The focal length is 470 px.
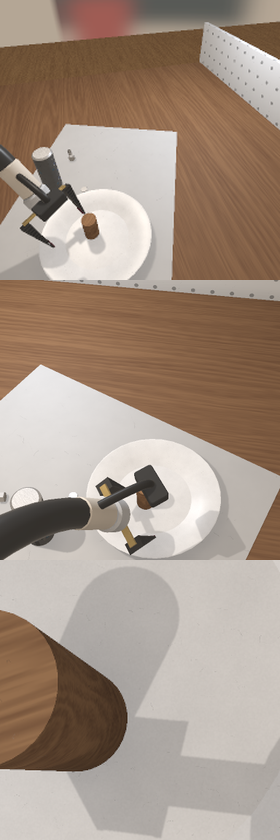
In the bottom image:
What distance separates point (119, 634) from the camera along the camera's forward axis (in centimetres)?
16.4

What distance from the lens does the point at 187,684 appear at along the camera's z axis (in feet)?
0.512

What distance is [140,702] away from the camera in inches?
6.25

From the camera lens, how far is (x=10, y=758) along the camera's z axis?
10.1cm

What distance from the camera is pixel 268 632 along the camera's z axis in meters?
0.153
